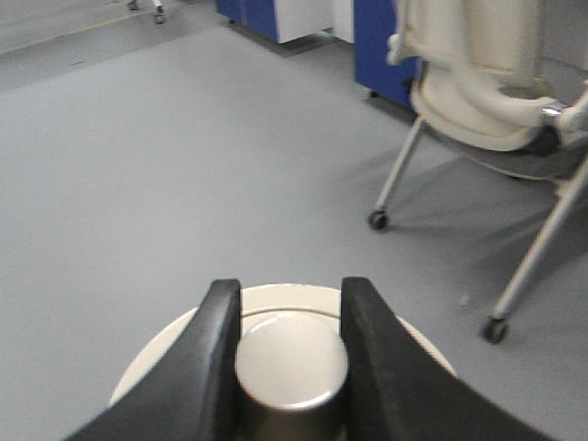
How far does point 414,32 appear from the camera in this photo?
3.911 ft

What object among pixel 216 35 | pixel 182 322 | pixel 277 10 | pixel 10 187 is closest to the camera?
pixel 182 322

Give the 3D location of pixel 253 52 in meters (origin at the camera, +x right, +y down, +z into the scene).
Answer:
(-0.221, -0.917, 2.977)

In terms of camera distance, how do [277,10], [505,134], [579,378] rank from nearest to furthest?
[505,134] < [579,378] < [277,10]

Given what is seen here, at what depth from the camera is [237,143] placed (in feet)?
7.14

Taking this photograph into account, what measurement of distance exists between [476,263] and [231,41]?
216.5cm

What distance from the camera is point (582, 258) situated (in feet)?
4.91

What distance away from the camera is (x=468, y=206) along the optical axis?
67.45 inches

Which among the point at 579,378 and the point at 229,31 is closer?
the point at 579,378

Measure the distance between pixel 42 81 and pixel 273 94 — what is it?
1328 millimetres

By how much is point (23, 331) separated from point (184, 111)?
1273 millimetres

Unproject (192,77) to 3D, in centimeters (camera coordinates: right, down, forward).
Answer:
(-51.4, -72.7, 277.4)

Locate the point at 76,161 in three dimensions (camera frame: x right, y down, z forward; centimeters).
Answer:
(-86.1, -23.4, 219.2)

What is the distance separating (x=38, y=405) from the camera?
130.0cm

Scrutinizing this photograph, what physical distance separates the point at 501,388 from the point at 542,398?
3.08 inches

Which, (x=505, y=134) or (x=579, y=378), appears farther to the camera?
(x=579, y=378)

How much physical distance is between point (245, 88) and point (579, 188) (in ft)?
5.69

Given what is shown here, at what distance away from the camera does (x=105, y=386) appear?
4.330 feet

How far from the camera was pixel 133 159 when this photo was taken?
2162 millimetres

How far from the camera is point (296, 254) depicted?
1617mm

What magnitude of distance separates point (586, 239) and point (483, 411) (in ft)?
5.48

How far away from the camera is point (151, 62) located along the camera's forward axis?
3.00 metres

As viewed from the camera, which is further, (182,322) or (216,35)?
(216,35)
